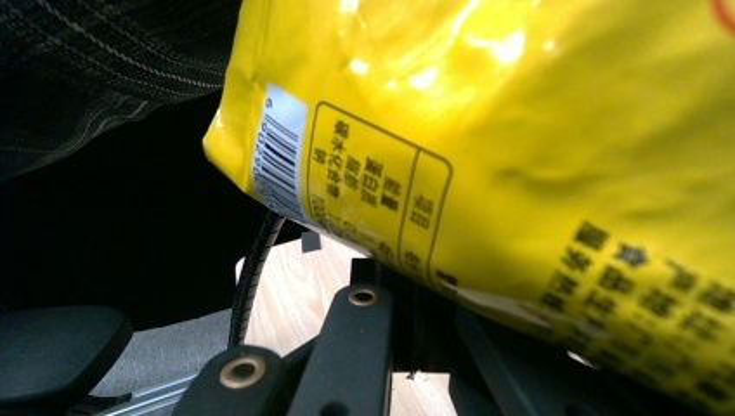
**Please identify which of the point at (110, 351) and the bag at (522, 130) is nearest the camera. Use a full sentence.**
Of the point at (110, 351) and the bag at (522, 130), nearest the camera position is the bag at (522, 130).

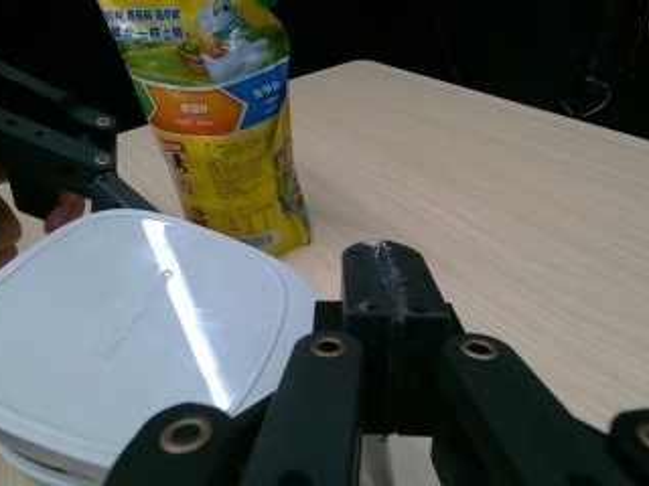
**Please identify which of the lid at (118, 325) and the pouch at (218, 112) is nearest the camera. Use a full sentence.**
Of the lid at (118, 325) and the pouch at (218, 112), nearest the camera position is the lid.

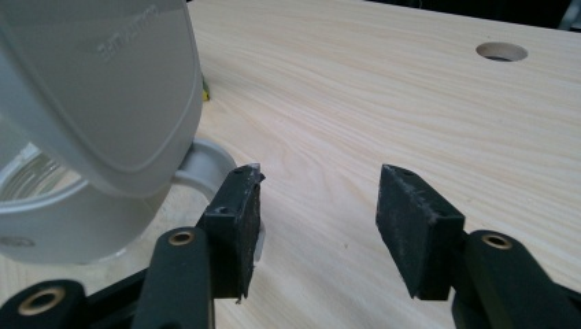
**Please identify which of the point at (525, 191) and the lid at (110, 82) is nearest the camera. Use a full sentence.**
Of the point at (525, 191) and the lid at (110, 82), nearest the camera position is the lid at (110, 82).

